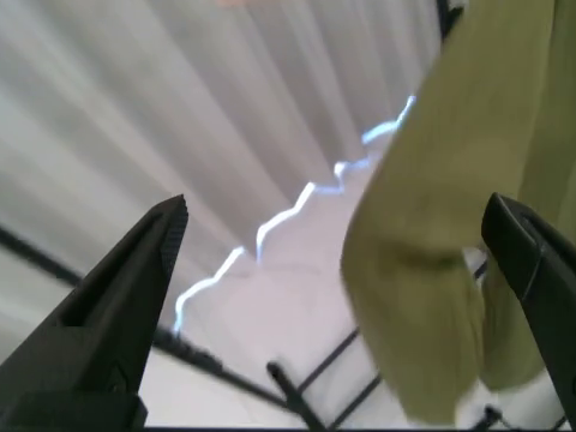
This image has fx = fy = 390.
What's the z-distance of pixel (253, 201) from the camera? approximately 145 centimeters
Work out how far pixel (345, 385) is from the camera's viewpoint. approximately 107 centimeters
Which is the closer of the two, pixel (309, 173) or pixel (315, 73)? pixel (315, 73)
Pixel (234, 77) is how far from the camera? approximately 115 centimeters
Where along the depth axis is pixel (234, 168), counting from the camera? approximately 132 centimeters
